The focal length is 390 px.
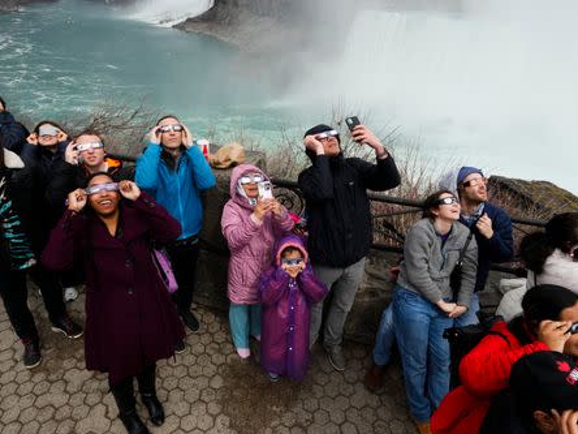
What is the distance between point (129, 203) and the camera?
266cm

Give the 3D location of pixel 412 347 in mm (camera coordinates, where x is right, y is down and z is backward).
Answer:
(1001, 1064, -3237)

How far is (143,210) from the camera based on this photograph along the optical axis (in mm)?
2652

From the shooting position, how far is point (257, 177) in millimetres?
3239

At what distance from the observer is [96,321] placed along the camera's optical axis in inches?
105

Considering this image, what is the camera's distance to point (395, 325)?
3.39 meters

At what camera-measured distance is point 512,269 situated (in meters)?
4.05

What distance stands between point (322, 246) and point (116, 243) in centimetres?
160

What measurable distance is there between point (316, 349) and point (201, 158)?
2251 mm

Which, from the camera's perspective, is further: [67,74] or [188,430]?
[67,74]

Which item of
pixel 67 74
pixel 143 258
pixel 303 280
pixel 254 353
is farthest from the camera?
pixel 67 74

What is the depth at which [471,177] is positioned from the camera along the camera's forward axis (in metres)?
3.23

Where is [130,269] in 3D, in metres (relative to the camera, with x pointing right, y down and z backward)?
(-1.08, 0.35, -2.61)

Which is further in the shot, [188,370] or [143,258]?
[188,370]

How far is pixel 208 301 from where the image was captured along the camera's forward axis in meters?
4.41

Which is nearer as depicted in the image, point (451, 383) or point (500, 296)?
point (451, 383)

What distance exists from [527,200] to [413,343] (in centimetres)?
711

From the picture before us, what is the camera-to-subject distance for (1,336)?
387 centimetres

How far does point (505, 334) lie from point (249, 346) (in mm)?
2535

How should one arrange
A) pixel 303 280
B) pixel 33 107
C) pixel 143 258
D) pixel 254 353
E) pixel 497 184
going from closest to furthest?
pixel 143 258
pixel 303 280
pixel 254 353
pixel 497 184
pixel 33 107

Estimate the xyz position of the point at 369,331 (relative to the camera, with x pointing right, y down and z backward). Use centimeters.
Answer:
(82, 118, -407)

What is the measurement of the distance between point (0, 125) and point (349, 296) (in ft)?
12.3

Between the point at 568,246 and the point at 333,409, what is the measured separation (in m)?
2.27
